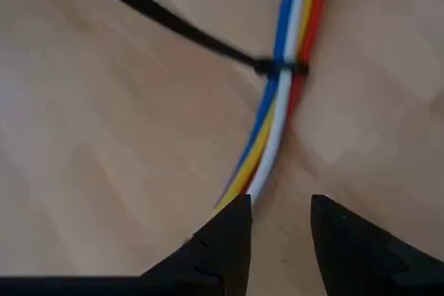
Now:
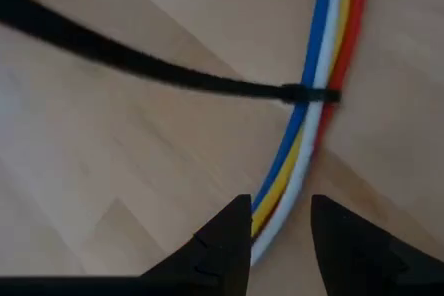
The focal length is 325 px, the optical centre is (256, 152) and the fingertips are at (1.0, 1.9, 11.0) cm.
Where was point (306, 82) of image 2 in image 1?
[277, 56]
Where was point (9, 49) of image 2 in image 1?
[12, 11]
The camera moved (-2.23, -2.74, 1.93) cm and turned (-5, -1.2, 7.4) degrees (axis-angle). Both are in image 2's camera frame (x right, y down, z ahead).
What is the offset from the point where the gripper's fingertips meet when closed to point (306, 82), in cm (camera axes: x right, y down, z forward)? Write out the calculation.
In image 1: (277, 56)
Lens distortion: small
With the camera's turn undone = (277, 56) rotated by (5, 1.2, -7.4) degrees = (270, 22)
Shift in y = 22 - 82 = -60 px
Pixels from centre = 22 - 152 = -130 px
Depth = (focal length * move down - pixels from centre * move ahead) / shift = (325 * (-2.74) - (-130) * 1.93) / (-60) = (-890.5 - (-250.9)) / (-60) = -639.6 / (-60) = 10.7 cm
Right of the camera = (x - centre x) * depth / focal length = (306 - 256) * 10.7 / 325 = 1.6 cm
Down from the camera = (y - centre y) * depth / focal length = (82 - 152) * 10.7 / 325 = -2.3 cm
From the fingertips = (right, down, depth) - fingertips = (1.6, -2.3, 10.7) - (1.0, 1.9, 11.0) = (0.6, -4.2, -0.3) cm
Is that point where the fingertips would close? no
